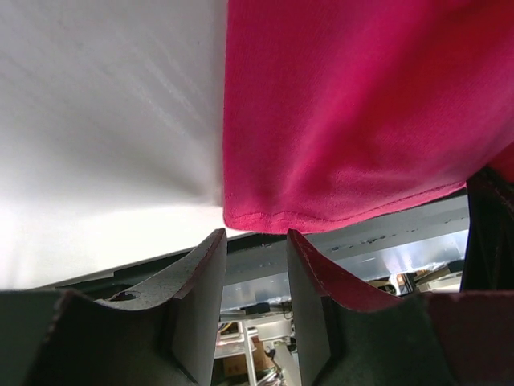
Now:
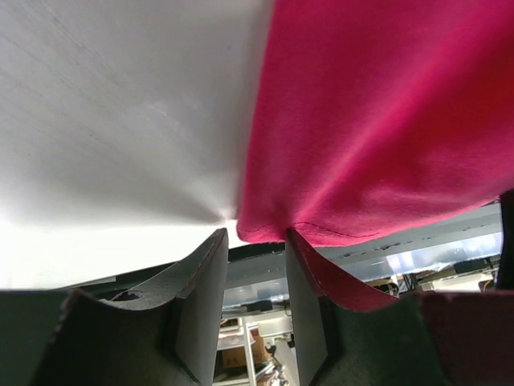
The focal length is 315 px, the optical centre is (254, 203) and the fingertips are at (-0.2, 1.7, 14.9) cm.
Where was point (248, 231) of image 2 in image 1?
[233, 217]
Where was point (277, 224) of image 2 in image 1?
[260, 212]
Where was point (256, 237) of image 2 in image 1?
[241, 224]
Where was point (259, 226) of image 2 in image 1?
[243, 213]
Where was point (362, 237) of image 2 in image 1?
[338, 221]
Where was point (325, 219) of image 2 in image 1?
[302, 204]
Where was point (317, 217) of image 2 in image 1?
[295, 203]
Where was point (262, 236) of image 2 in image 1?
[246, 223]
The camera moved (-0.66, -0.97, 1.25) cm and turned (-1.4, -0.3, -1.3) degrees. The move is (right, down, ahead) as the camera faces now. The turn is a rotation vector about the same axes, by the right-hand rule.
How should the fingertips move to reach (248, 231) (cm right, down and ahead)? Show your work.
In image 1: (233, 217)
Lens distortion: small
Corrected for the turn = (233, 217) rotated by (1.4, 0.3, 1.3) degrees = (234, 209)
Disparity in y = 209 - 231 = -22 px
Pixels from centre = 209 - 203 = 6 px
Depth = (focal length × move down - pixels from centre × move ahead) / disparity = (315 × (-0.97) - 6 × 1.25) / (-22) = (-305.55 - 7.5) / (-22) = -313.05 / (-22) = 14.2 cm
Right of the camera = (x - centre x) × depth / focal length = (248 - 254) × 14.2 / 315 = -0.3 cm
Down from the camera = (y - centre y) × depth / focal length = (231 - 203) × 14.2 / 315 = 1.3 cm
From the fingertips = (right, down, depth) - fingertips = (-0.3, 1.3, 14.2) - (-0.2, 1.7, 14.9) = (-0.1, -0.4, -0.7) cm
Between the fingers? yes
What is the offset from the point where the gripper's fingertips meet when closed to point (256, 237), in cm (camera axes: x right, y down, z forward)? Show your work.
In image 1: (241, 224)
Lens distortion: small
Corrected for the turn = (241, 224) rotated by (1.4, 0.3, 1.3) degrees = (242, 216)
Disparity in y = 216 - 237 = -21 px
Pixels from centre = 216 - 203 = 13 px
Depth = (focal length × move down - pixels from centre × move ahead) / disparity = (315 × (-0.97) - 13 × 1.25) / (-21) = (-305.55 - 16.25) / (-21) = -321.8 / (-21) = 15.3 cm
Right of the camera = (x - centre x) × depth / focal length = (256 - 254) × 15.3 / 315 = 0.1 cm
Down from the camera = (y - centre y) × depth / focal length = (237 - 203) × 15.3 / 315 = 1.7 cm
From the fingertips = (right, down, depth) - fingertips = (0.1, 1.7, 15.3) - (-0.2, 1.7, 14.9) = (0.3, 0.0, 0.4) cm
Between the fingers? yes
